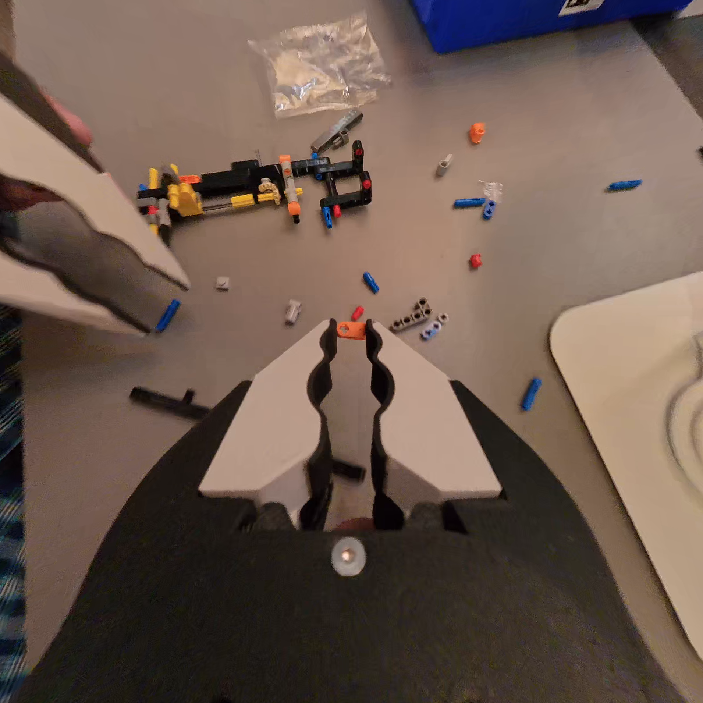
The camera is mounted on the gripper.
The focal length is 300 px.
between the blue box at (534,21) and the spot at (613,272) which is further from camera The blue box at (534,21)
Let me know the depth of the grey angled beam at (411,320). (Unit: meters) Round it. 0.21 m
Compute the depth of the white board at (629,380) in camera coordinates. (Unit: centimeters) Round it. 20 cm
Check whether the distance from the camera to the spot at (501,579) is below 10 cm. Yes
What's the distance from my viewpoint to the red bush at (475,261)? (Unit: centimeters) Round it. 22 cm
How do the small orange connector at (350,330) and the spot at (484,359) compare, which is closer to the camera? The small orange connector at (350,330)
